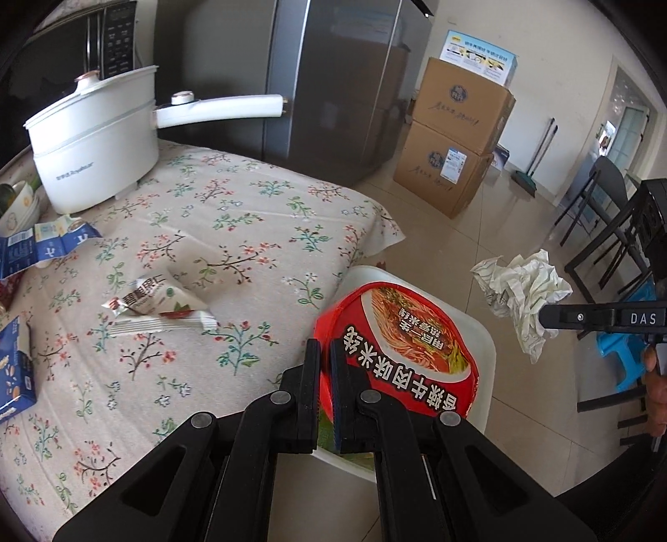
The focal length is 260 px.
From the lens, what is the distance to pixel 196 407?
0.138 meters

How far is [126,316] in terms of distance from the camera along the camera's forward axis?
0.500 feet

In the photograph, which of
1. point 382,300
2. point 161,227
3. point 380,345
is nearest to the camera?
point 380,345

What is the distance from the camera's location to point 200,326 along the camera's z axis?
161 millimetres

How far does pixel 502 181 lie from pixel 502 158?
286 mm

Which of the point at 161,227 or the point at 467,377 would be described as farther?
the point at 161,227

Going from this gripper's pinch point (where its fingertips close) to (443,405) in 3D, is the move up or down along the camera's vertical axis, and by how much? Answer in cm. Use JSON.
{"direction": "down", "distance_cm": 4.0}

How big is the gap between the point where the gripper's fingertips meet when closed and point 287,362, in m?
0.058

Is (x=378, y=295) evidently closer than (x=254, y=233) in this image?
Yes

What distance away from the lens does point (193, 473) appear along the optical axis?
0.145 feet

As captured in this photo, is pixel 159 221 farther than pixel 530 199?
No

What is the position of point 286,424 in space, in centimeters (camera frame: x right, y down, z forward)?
(-1.3, 4.5, 7.1)

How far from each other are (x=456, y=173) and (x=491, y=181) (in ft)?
3.465

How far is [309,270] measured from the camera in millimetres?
229

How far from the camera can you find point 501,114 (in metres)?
0.615

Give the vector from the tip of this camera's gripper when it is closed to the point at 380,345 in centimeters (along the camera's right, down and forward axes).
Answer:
(3.1, 0.1, 0.7)

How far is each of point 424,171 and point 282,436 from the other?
1.126 m

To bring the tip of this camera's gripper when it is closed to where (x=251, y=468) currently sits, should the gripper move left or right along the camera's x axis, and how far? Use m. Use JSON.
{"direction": "left", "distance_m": 0.018}

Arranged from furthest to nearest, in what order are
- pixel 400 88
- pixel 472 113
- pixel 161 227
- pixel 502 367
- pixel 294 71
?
pixel 400 88 > pixel 472 113 > pixel 502 367 > pixel 294 71 > pixel 161 227

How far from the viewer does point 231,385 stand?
0.505 ft

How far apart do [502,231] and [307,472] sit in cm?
134.8

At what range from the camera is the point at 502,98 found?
56.0cm

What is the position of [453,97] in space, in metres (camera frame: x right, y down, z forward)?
(0.473, -0.682, 0.681)

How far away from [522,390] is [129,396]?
0.840 metres

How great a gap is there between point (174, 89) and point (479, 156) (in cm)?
105.2

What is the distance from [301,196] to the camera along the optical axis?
30.7 centimetres

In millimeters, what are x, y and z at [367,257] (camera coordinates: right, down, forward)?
(55, -31, 339)
